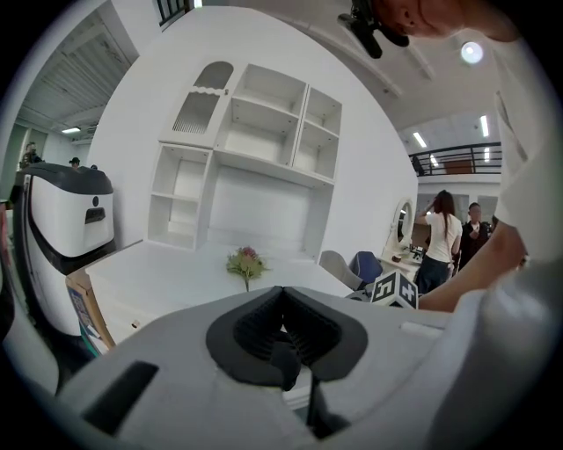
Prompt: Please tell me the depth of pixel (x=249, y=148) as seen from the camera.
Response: 821 mm

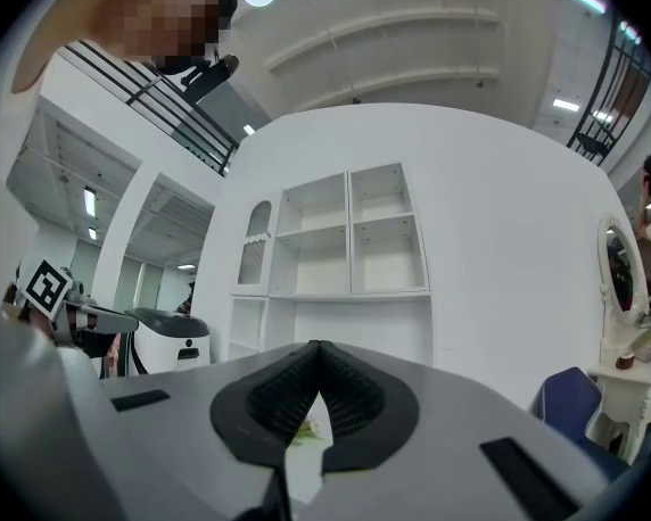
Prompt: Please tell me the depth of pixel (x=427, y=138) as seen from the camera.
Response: 991 mm

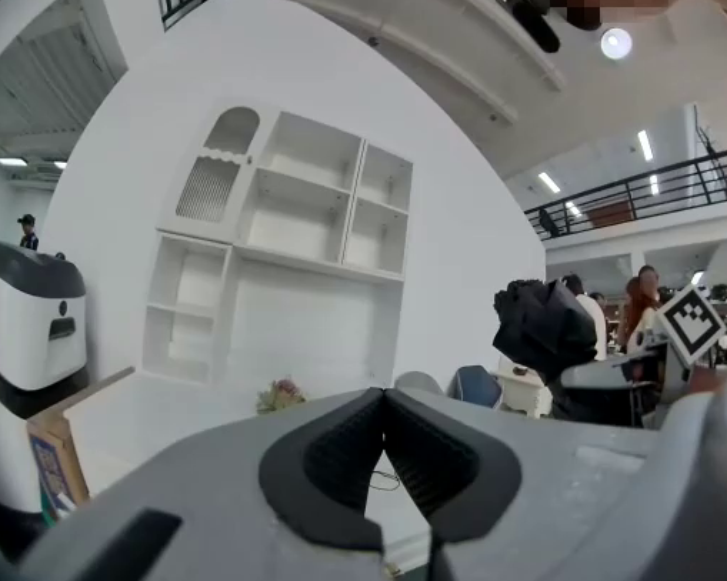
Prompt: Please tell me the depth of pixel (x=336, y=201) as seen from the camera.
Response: 959 mm

